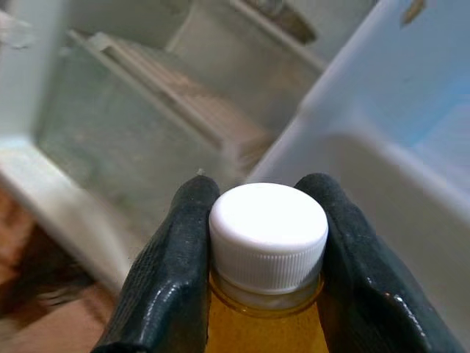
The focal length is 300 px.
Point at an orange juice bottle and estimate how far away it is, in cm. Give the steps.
Pixel: (268, 227)
Endpoints: (212, 267), (320, 268)
Size in the image = √((320 - 212)² + (268 - 267)²) = 108 px
True size ≈ 2.4 cm
Distance = focal length · true size / size in the image = 300 · 2.4 / 108 = 6.7 cm
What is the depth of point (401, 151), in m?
0.140
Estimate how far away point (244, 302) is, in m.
0.067
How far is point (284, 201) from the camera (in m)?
0.073
